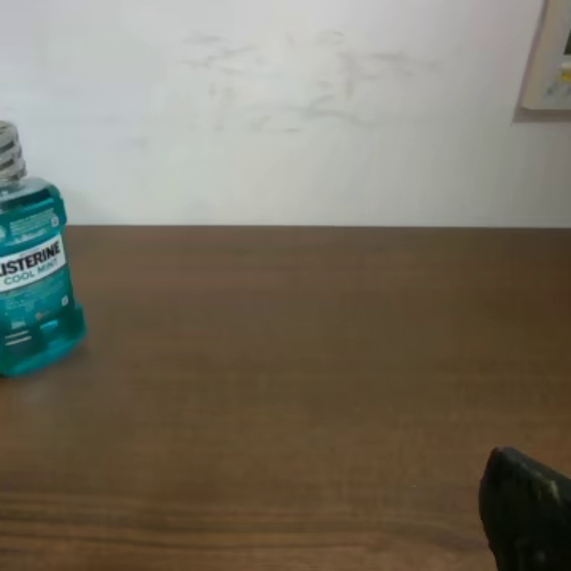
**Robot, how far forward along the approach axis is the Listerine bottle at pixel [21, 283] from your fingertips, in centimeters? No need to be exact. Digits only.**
25

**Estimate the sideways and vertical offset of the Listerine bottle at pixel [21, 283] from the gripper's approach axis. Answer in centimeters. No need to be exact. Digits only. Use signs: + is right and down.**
[-14, 8]

